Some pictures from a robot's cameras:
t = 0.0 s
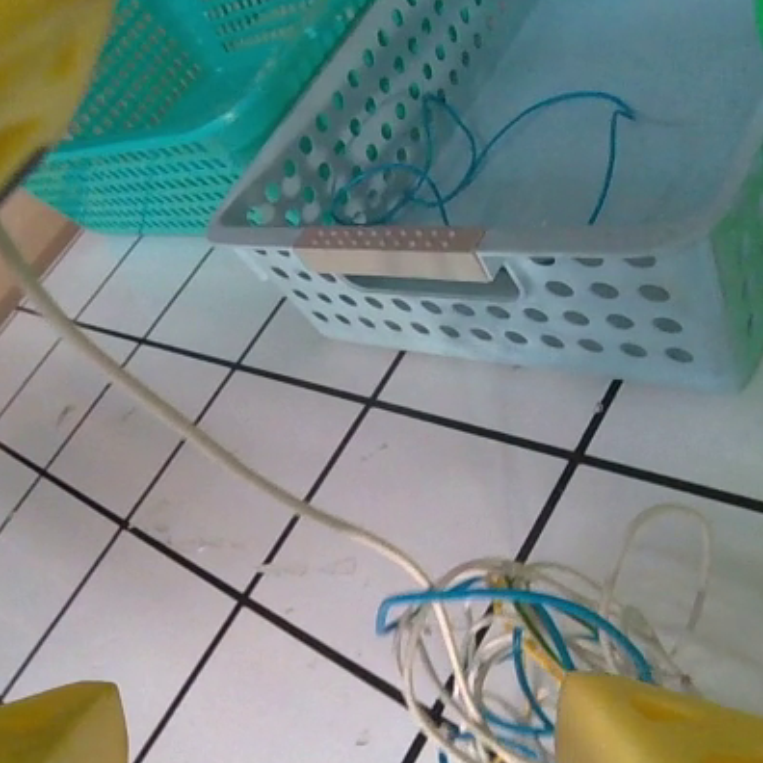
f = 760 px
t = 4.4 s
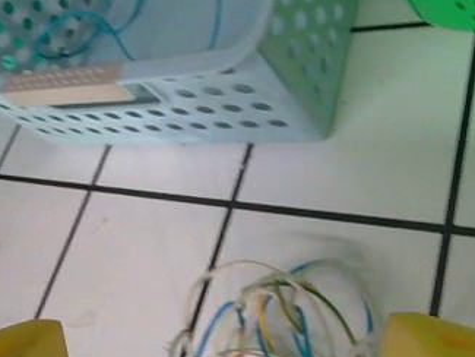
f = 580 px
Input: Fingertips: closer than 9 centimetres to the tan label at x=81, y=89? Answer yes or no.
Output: no
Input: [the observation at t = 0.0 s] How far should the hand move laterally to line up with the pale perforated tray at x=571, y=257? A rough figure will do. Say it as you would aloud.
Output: six centimetres to the right
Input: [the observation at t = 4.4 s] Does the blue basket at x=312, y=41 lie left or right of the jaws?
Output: right
